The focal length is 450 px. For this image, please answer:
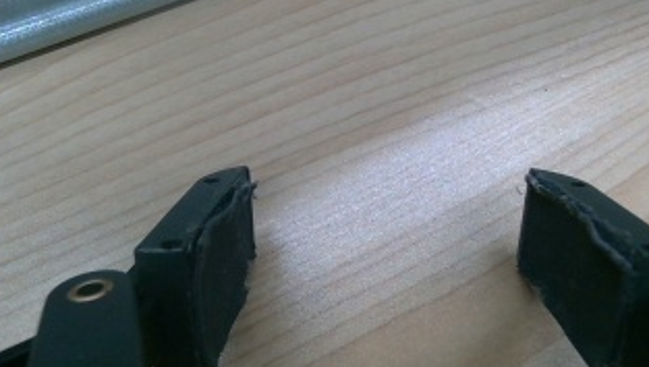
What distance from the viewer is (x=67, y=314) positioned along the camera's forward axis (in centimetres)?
6.1

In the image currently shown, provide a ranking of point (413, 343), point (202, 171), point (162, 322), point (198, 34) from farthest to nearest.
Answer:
point (198, 34) > point (202, 171) > point (413, 343) > point (162, 322)

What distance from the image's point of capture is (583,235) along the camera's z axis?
70 mm

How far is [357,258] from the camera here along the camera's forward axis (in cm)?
10.6

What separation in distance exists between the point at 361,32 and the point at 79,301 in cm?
11.2

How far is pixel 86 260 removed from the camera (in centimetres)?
10.9

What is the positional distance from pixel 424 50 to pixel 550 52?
39 millimetres

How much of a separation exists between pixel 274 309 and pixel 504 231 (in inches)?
2.28

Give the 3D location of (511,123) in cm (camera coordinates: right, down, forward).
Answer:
(5.2, -1.7, 12.3)

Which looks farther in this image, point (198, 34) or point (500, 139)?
point (198, 34)

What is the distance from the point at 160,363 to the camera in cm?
7.0

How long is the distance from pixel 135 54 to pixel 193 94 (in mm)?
26

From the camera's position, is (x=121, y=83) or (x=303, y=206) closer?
(x=303, y=206)

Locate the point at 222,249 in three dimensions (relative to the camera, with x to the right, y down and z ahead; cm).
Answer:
(-1.7, 1.1, 7.7)

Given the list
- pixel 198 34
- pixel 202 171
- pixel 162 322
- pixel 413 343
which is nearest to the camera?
pixel 162 322

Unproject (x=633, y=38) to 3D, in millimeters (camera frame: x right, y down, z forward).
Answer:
(99, -46, 138)

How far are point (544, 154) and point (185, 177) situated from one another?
95 mm

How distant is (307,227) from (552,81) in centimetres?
8.5

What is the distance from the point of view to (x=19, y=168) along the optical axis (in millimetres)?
122

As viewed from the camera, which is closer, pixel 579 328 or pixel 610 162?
pixel 579 328

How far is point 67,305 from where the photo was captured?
6.2 cm

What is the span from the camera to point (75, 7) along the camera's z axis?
5.85 inches

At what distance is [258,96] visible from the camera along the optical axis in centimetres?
13.1
